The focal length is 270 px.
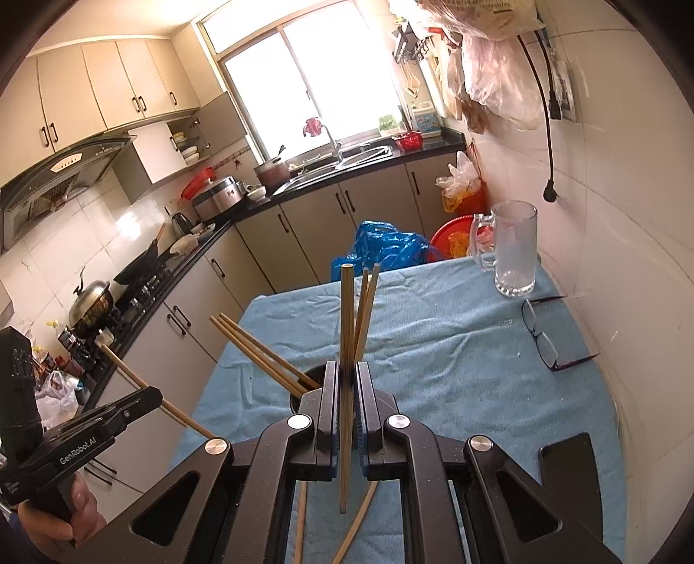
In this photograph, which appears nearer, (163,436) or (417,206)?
(163,436)

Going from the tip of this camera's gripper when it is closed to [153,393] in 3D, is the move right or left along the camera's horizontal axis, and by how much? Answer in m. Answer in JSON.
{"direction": "left", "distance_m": 0.156}

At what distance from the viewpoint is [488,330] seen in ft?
1.211

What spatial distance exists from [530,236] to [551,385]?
21.8 centimetres

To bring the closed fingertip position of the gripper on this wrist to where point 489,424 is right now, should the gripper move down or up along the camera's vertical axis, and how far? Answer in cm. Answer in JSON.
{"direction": "down", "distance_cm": 11.8}

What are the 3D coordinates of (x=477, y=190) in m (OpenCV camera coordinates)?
(0.591, -0.478, 0.986)

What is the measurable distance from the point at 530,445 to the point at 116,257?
6.160 ft

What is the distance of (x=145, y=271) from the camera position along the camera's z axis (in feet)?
3.598

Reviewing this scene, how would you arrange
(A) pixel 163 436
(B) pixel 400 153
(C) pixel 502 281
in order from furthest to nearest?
(B) pixel 400 153 > (A) pixel 163 436 > (C) pixel 502 281

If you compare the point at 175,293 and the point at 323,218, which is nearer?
the point at 175,293

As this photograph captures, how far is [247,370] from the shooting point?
1.626 feet

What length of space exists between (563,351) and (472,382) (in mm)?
151

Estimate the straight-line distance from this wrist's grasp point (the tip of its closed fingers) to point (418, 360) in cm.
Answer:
28.2

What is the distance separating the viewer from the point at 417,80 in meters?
1.149

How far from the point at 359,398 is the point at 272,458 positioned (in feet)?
0.141

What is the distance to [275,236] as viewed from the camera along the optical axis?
5.168 ft

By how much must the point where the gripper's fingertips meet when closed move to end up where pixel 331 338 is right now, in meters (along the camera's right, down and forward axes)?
(-0.021, 0.035, 0.357)

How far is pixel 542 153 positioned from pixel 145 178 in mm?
1839

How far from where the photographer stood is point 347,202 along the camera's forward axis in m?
1.380

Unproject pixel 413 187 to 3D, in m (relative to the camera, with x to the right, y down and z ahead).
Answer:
(0.370, -0.584, 1.267)

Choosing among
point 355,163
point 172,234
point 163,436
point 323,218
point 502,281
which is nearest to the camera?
point 502,281

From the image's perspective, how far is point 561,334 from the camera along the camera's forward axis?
0.299m

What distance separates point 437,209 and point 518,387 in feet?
4.044

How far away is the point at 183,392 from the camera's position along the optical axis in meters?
0.988

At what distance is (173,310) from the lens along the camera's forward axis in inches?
40.69

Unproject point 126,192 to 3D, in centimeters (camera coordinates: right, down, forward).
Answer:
(-139.7, -69.6, 119.8)

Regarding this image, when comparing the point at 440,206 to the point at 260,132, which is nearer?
the point at 440,206
